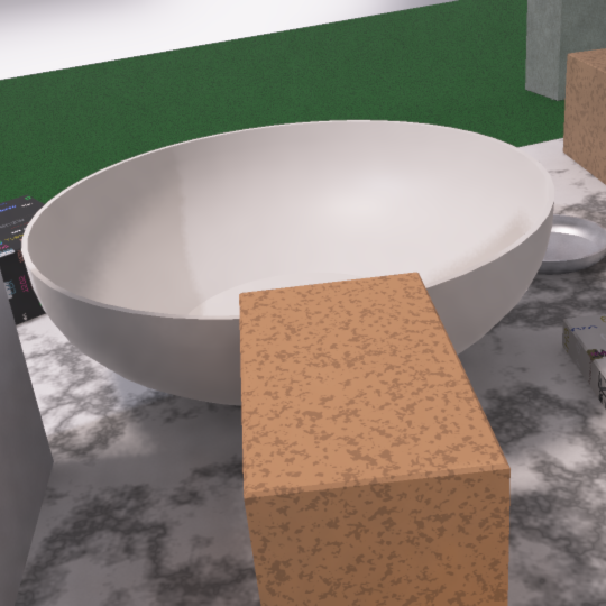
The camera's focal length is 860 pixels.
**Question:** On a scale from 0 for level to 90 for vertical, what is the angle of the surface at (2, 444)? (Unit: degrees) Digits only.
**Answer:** 90

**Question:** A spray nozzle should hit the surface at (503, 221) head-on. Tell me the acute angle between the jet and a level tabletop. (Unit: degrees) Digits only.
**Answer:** 32

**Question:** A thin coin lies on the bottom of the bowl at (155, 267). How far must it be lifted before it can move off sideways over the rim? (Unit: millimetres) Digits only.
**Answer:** 64

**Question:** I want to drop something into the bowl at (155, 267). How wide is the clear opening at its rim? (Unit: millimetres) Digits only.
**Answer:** 215

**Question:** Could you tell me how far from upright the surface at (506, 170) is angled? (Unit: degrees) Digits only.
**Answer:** 7

